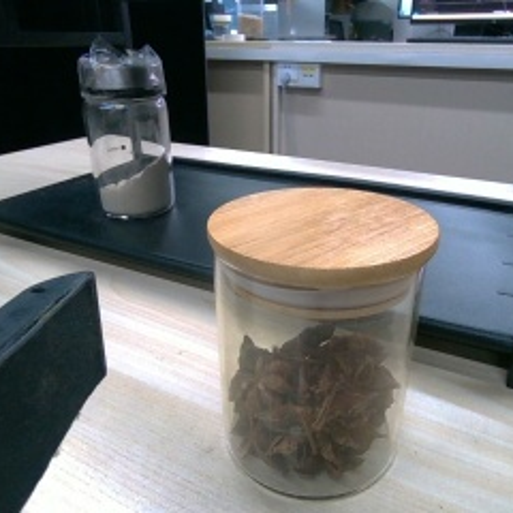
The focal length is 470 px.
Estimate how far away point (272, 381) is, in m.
0.131
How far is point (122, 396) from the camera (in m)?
0.192
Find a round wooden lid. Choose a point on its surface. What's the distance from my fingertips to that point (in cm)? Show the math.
Where the fingertips would meet: pixel (311, 283), depth ≈ 11.2 cm
Round wooden lid: pixel (317, 238), depth ≈ 12.5 cm
Ahead = object depth − fingertip depth = 12.5 − 11.2 = 1.3 cm
Right of the fingertips ≈ 0.3 cm
Down from the fingertips ≈ -1.1 cm
Total distance = √(ahead² + right² + down²) = √(1.3² + 0.3² + (-1.1)²) = 1.7 cm
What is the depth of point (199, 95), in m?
1.613
